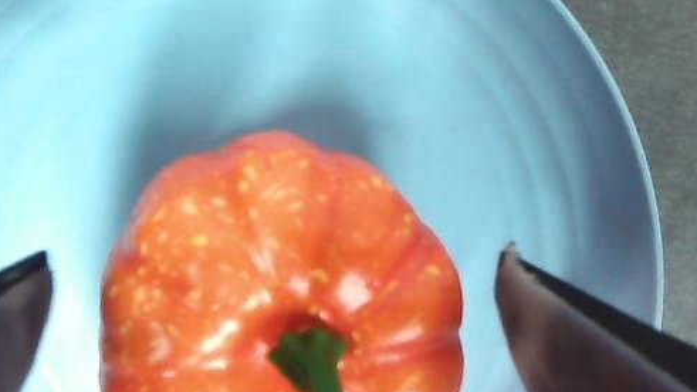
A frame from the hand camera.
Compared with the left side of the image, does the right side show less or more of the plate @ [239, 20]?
Less.

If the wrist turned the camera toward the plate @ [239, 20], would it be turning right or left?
Left.

